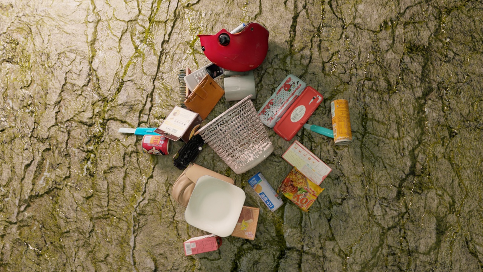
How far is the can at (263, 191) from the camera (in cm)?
115.3
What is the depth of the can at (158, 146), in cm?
120.0
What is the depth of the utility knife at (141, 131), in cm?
123.6
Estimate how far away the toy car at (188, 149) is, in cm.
119.5
